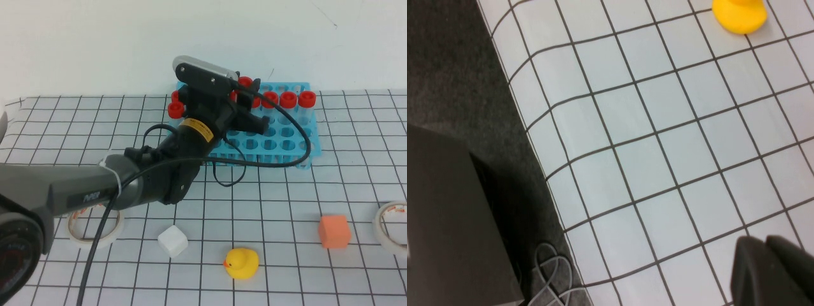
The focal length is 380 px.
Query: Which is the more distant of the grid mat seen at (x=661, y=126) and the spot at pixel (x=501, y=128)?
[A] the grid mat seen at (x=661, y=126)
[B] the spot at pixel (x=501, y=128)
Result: [B]
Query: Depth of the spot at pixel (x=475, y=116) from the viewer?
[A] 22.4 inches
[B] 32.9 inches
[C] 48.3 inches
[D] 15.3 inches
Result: [B]
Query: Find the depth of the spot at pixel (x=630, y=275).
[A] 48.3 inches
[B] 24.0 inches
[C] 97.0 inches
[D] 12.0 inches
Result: [D]
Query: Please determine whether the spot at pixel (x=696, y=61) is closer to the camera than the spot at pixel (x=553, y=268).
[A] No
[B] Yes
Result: [B]
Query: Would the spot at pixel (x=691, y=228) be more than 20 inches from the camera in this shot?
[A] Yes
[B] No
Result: [B]
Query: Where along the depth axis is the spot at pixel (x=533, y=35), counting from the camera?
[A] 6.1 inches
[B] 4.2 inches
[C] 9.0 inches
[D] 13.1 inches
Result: [D]
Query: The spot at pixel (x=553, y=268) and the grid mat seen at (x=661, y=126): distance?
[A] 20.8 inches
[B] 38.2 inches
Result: [A]
